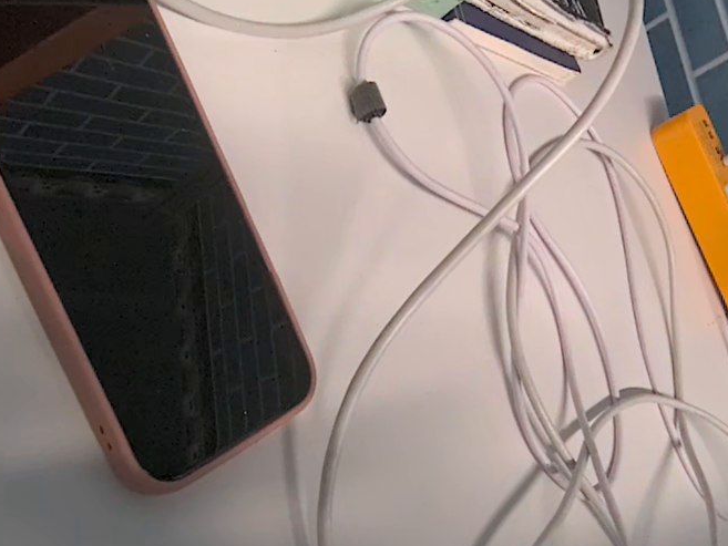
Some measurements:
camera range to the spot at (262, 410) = 8.9 inches.
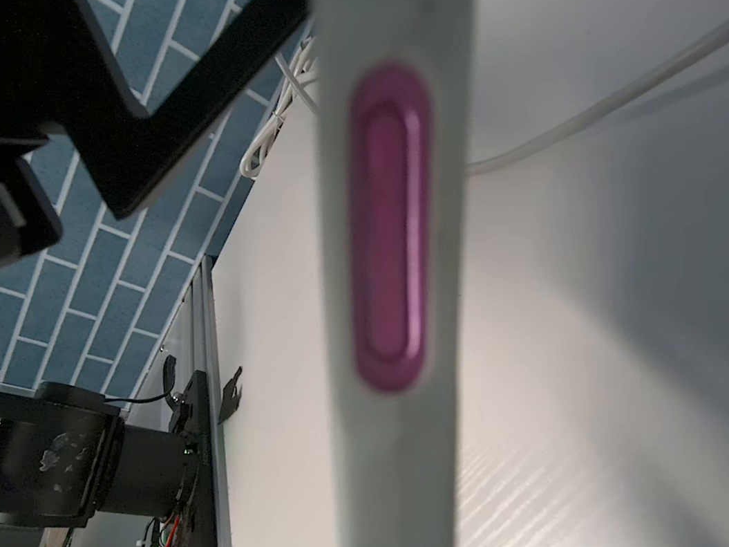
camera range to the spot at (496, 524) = 5.8 inches.
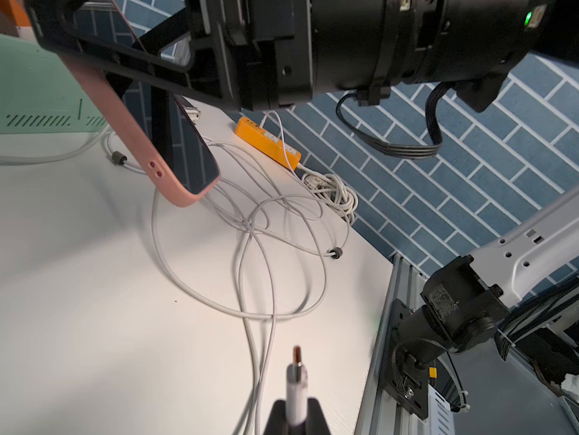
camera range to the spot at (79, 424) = 6.2 inches.
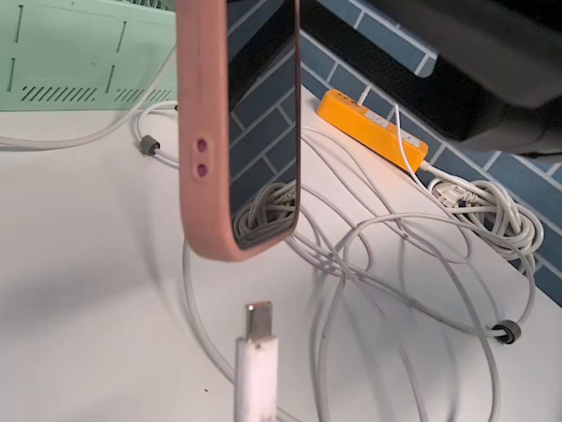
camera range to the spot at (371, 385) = 11.4 inches.
